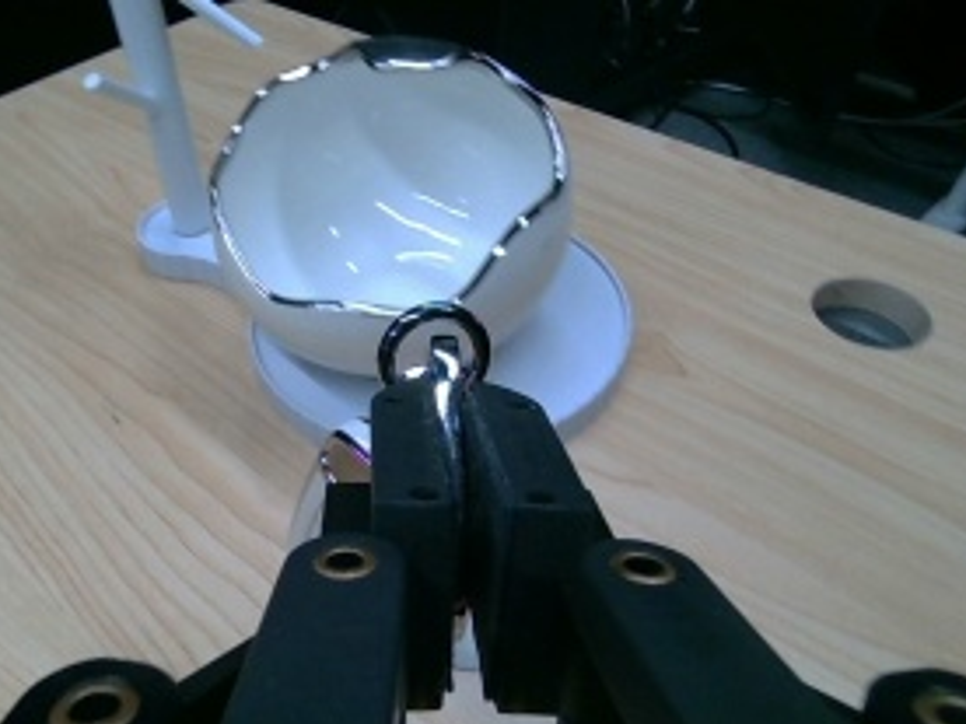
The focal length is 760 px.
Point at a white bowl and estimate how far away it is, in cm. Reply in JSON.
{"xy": [390, 183], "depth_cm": 33.8}
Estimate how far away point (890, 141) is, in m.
1.628
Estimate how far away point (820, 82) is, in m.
1.389
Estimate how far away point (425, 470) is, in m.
0.089
